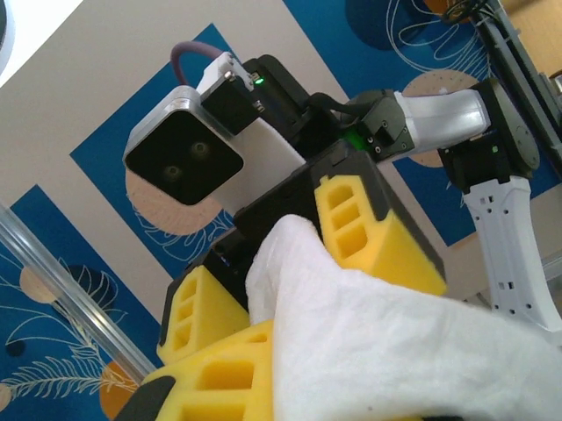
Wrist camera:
Question: Pick the farther one: the surface at column 450, row 123 or the surface at column 341, row 346. Answer in a sentence.
Answer: My answer is the surface at column 450, row 123.

Question: How far back from the surface at column 407, row 276 is the surface at column 531, row 31 along the optical axis? Tell me briefly.
Answer: Roughly 51.3 centimeters.

Question: If I drew a straight line from the surface at column 450, row 123 to the surface at column 341, row 346, how long would it be? Tell me briefly.
Answer: Around 38.4 centimeters.

Question: Which of the two, the surface at column 507, row 139 or the surface at column 459, row 225, is further from the camera? Tell me briefly.
Answer: Farther: the surface at column 459, row 225

Question: At what distance from the camera does the surface at column 334, row 67 appear? Tell me briefly.
Answer: 64.9 centimeters.

Question: How far are the surface at column 459, row 225 and the surface at column 407, row 276 from each other? Tell me briefly.
Answer: About 66.0 centimeters apart.

Question: Please estimate how far the surface at column 334, row 67 lies from the surface at column 507, row 139. Tell me briefly.
Answer: 35.0 centimeters or so.

